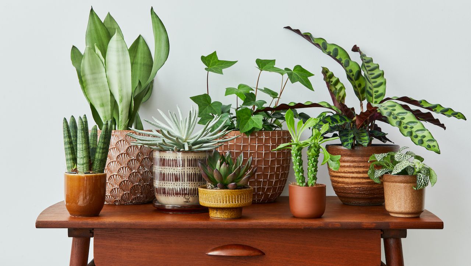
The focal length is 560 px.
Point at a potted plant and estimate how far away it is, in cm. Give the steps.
Position in the image: (121, 99)
Opposite edges: (109, 14), (130, 203)
Span in the image = √((130 − 109)² + (203 − 14)²) = 190 px
Actual span ≈ 42.1 cm
Depth = focal length × actual span ÷ span in the image = 560 × 42.1 ÷ 190 = 124.1 cm
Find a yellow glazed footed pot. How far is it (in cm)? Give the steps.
Position in the image: (225, 201)
Opposite edges: (199, 201), (251, 202)
Span in the image = √((251 − 199)² + (202 − 201)²) = 52 px
Actual span ≈ 9.9 cm
Depth = focal length × actual span ÷ span in the image = 560 × 9.9 ÷ 52 = 106.6 cm
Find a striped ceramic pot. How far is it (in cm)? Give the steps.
Position in the image: (177, 176)
Opposite edges: (173, 205), (181, 151)
Span in the image = √((181 − 173)² + (205 − 151)²) = 55 px
Actual span ≈ 10.9 cm
Depth = focal length × actual span ÷ span in the image = 560 × 10.9 ÷ 55 = 111.0 cm
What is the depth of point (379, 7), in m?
1.40
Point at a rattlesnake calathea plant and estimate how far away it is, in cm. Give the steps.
Position in the image: (375, 101)
Opposite edges: (286, 27), (438, 148)
Span in the image = √((438 − 286)² + (148 − 27)²) = 194 px
Actual span ≈ 42.6 cm
Depth = focal length × actual span ÷ span in the image = 560 × 42.6 ÷ 194 = 123.0 cm
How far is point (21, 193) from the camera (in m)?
1.40
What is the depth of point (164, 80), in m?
1.41
